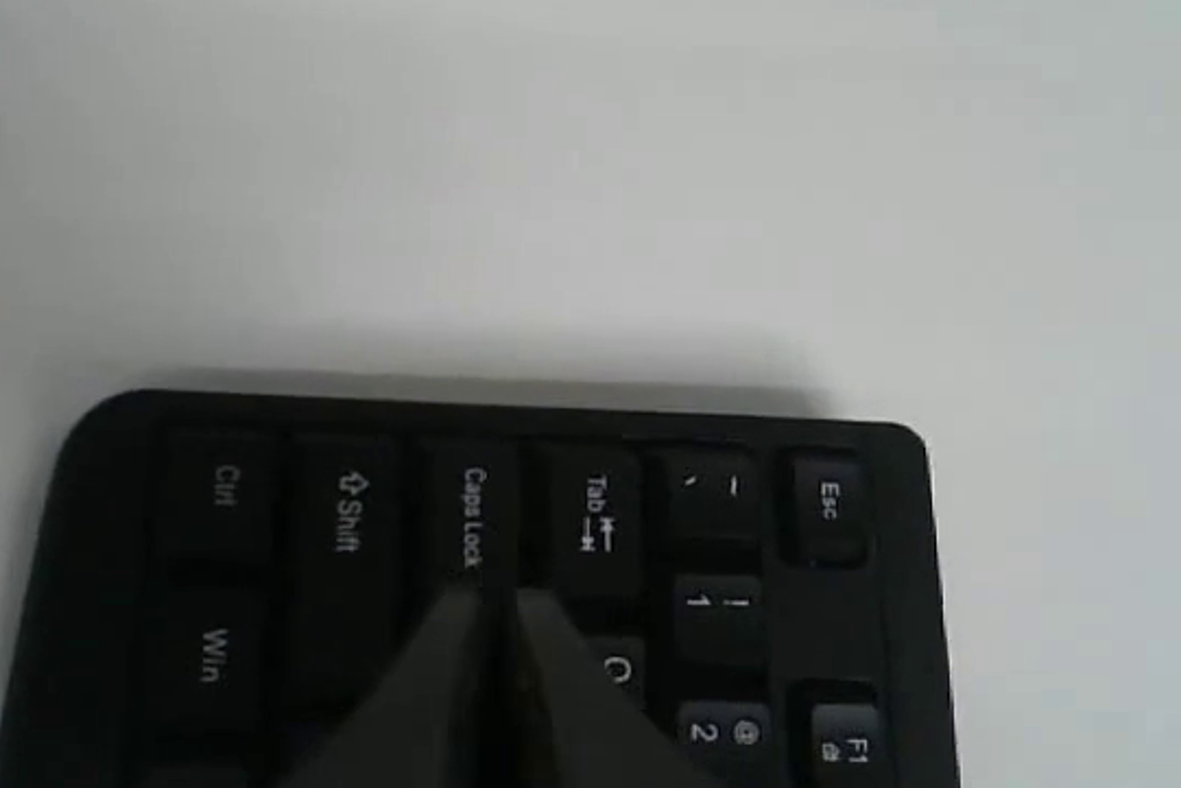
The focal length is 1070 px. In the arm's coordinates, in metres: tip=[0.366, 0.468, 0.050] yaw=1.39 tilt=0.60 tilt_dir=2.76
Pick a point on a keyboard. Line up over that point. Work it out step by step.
Keyboard: at (247, 551)
Spot straight below the gripper: (435, 706)
Offset right in the picture ≈ -0.031 m
Offset up in the picture ≈ 0.023 m
Picture right, in the arm's axes = (cos(yaw), sin(yaw)) = (cos(1.39), sin(1.39)) = (0.180, 0.984)
Picture up, in the arm's axes = (-sin(yaw), cos(yaw)) = (-0.984, 0.180)
Move = offset right × picture right + offset up × picture up = -0.031 × (0.180, 0.984) + 0.023 × (-0.984, 0.180) = (-0.028, -0.026) m
New position = tip + move = (0.366, 0.468) + (-0.028, -0.026) = (0.338, 0.442) m
Distance to move = √((-0.028)² + (-0.026)²) = 0.038 m
Lined up before the move (within 0.02 m)? 0.038 ≥ 0.02, so no
